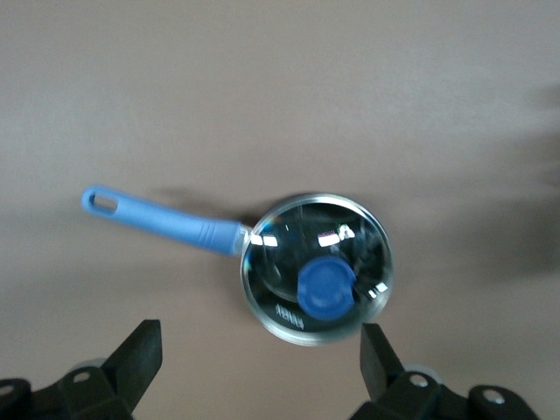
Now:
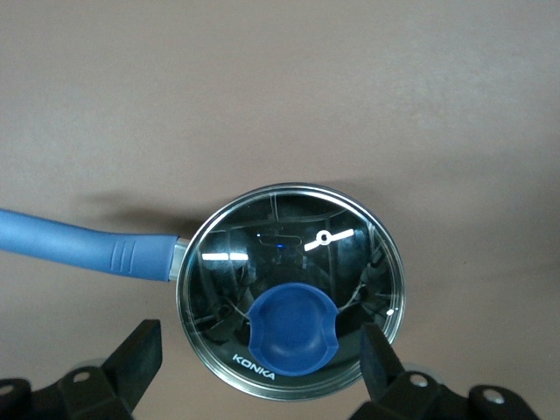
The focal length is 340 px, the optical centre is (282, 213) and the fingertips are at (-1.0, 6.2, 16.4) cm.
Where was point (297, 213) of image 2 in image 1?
[329, 214]
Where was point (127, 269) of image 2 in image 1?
[208, 245]
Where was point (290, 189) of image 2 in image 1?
[326, 199]
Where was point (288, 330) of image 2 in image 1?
[323, 288]
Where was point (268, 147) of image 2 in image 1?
[300, 165]
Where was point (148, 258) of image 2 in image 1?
[222, 237]
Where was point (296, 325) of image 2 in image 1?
[328, 285]
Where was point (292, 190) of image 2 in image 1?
[327, 200]
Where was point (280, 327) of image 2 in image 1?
[318, 286]
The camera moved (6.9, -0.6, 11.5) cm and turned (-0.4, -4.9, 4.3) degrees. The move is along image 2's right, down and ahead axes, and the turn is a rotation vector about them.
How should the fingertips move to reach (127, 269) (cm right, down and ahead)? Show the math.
In image 1: (208, 245)
Lens distortion: small
With the camera's turn undone = (208, 245) rotated by (0.4, 4.9, -4.3) degrees = (240, 246)
Disparity in x = 240 - 127 = 113 px
Pixels from centre = 240 - 282 = -42 px
Depth = (focal length · move right - pixels from centre · move ahead) / disparity = (340 · 6.9 - (-42) · 11.5) / 113 = (2346 - (-483)) / 113 = 2829 / 113 = 25.0 cm
Right of the camera = (x - centre x) · depth / focal length = (127 - 282) · 25.0 / 340 = -11.4 cm
Down from the camera = (y - centre y) · depth / focal length = (269 - 213) · 25.0 / 340 = 4.1 cm
From the fingertips = (right, down, depth) - fingertips = (-11.4, 4.1, 25.0) - (-1.0, 6.2, 16.4) = (-10.4, -2.1, 8.6) cm
Between the fingers? no
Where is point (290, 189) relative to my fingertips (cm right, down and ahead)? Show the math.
In image 1: (326, 199)
Lens distortion: small
With the camera's turn undone = (326, 199) rotated by (0.4, 4.9, -4.3) degrees = (355, 192)
Disparity in x = 355 - 290 = 65 px
Pixels from centre = 355 - 282 = 73 px
Depth = (focal length · move right - pixels from centre · move ahead) / disparity = (340 · 6.9 - 73 · 11.5) / 65 = (2346 - 839.5) / 65 = 1506.5 / 65 = 23.2 cm
Right of the camera = (x - centre x) · depth / focal length = (290 - 282) · 23.2 / 340 = 0.5 cm
Down from the camera = (y - centre y) · depth / focal length = (189 - 213) · 23.2 / 340 = -1.6 cm
From the fingertips = (right, down, depth) - fingertips = (0.5, -1.6, 23.2) - (-1.0, 6.2, 16.4) = (1.5, -7.8, 6.8) cm
Between the fingers? no
